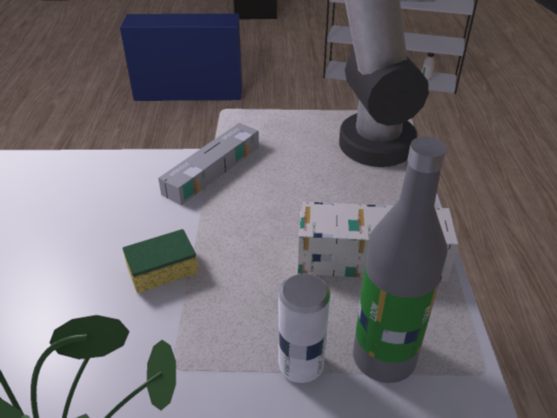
Width-wise, the sponge @ (160, 260) comes in at 0.087 metres.
Edge to edge, the bottle spans 0.072 metres.
From the image, the width of the box @ (208, 164) is estimated at 0.053 metres.
